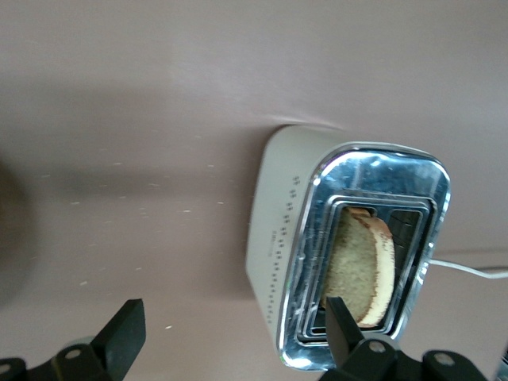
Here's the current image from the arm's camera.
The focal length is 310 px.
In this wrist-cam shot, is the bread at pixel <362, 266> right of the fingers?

yes

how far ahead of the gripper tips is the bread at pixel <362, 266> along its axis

0.098 m

